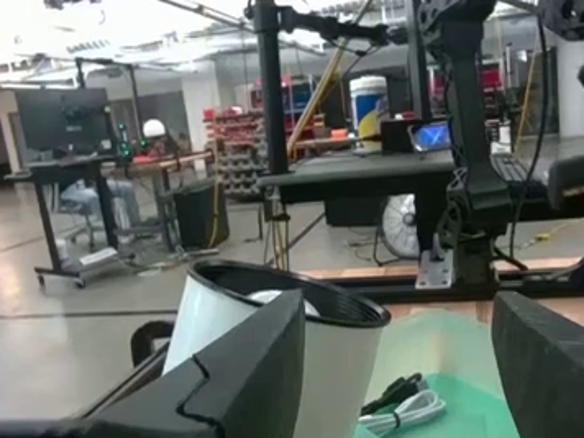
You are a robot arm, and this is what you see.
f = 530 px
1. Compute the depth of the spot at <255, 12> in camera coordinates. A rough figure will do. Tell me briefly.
Roughly 1.0 meters from the viewpoint.
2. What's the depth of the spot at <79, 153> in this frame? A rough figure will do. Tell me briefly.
Approximately 3.8 meters.
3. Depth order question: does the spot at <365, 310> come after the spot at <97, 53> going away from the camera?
Nope.
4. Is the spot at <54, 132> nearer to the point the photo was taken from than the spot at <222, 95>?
Yep.
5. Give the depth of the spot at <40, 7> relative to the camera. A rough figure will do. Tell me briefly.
About 4.8 meters from the camera.
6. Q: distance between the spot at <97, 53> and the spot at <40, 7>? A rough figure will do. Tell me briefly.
My estimate is 0.6 meters.
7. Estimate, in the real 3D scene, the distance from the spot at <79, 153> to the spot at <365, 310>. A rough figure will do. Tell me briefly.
Approximately 3.9 meters.
